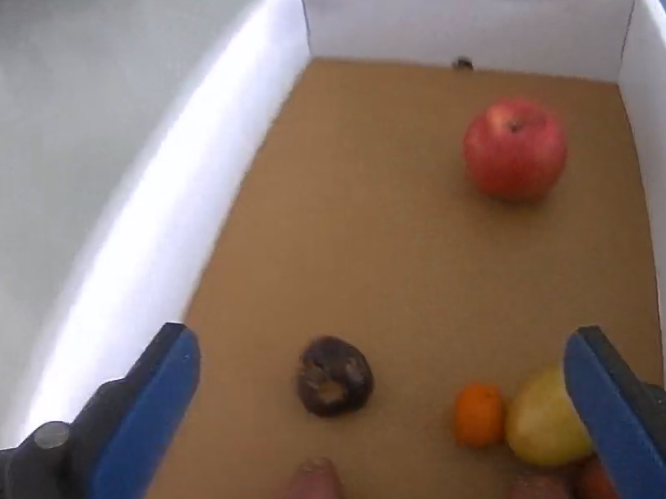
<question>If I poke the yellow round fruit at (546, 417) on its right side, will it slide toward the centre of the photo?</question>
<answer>Yes</answer>
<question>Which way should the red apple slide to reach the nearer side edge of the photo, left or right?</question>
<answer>Right</answer>
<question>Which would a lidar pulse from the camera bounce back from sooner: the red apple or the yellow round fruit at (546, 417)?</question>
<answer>The yellow round fruit</answer>
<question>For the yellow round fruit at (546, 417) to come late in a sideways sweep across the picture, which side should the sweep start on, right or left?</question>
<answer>Left</answer>
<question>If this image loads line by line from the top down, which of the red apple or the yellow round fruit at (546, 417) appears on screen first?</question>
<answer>The red apple</answer>
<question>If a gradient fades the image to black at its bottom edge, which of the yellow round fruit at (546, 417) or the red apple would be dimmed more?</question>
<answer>The yellow round fruit</answer>
